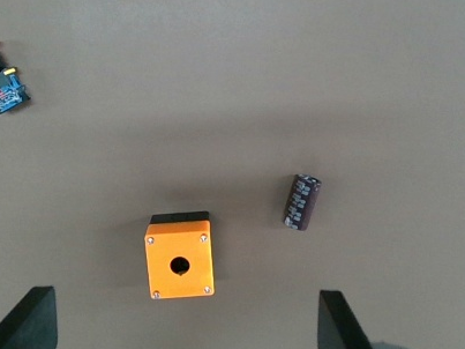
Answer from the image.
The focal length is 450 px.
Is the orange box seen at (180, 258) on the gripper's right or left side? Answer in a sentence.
In this image, the orange box seen at (180, 258) sits on the gripper's left.
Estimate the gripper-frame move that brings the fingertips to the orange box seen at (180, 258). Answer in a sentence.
The hand-frame displacement from the fingertips to the orange box seen at (180, 258) is 3.2 centimetres to the left, 11.7 centimetres down and 33.5 centimetres forward.
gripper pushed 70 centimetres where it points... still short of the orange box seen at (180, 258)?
nope
